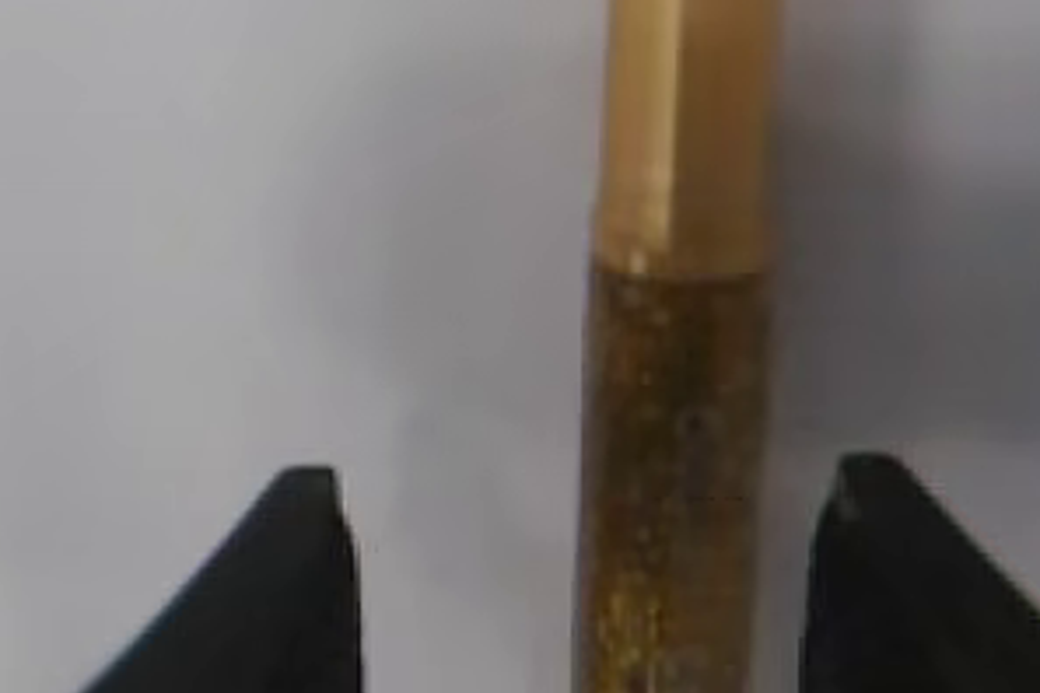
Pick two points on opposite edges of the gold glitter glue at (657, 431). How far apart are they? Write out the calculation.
Actual span ≈ 1.4 cm
Edge pixels: (582, 428), (764, 436)
Span in the image = sqrt((764 - 582)^2 + (436 - 428)^2) = 182 px
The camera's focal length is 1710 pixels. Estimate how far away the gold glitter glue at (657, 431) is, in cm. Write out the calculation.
Distance = focal length * actual span / span in the image = 1710 * 1.4 / 182 = 13.2 cm
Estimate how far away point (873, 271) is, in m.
0.14
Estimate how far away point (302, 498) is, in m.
0.11
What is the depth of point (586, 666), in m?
0.14
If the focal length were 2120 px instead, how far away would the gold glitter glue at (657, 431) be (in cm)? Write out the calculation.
Distance = focal length * actual span / span in the image = 2120 * 1.4 / 182 = 16.3 cm
